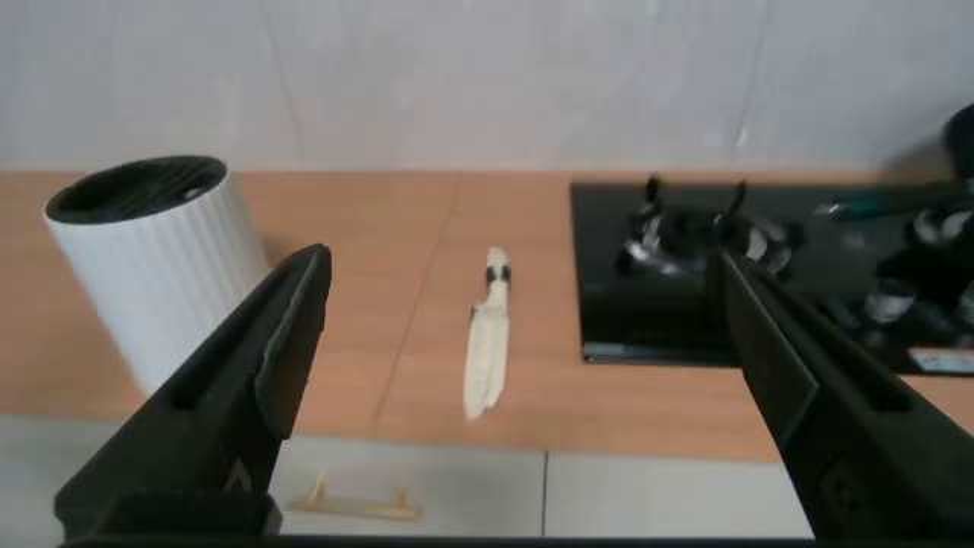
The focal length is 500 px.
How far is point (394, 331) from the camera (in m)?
0.549
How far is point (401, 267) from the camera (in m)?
0.644
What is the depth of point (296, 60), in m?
0.850
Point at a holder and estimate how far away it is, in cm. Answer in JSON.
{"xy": [152, 267], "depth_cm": 39.6}
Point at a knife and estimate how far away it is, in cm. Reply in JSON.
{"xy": [487, 337], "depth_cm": 51.9}
